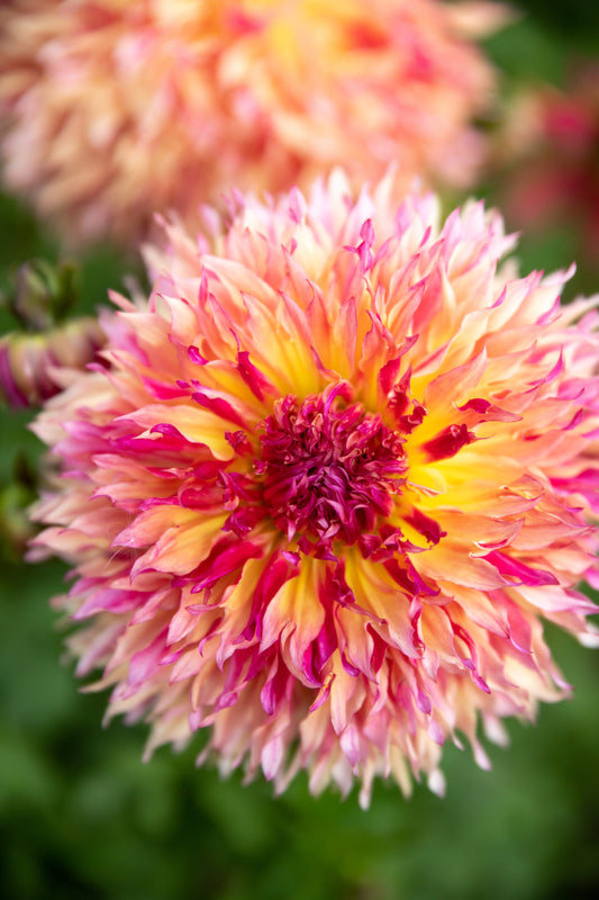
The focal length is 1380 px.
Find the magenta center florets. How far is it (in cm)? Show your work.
Position in the image: (328, 468)
Edge pixels: (309, 396), (348, 543)
Span in the image = sqrt((348 - 309)**2 + (543 - 396)**2) = 152 px
Real span ~ 3.3 cm
Distance = focal length * real span / span in the image = 1380 * 3.3 / 152 = 30.0 cm
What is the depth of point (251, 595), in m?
0.300
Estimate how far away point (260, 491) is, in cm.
31.1
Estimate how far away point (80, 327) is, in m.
0.354
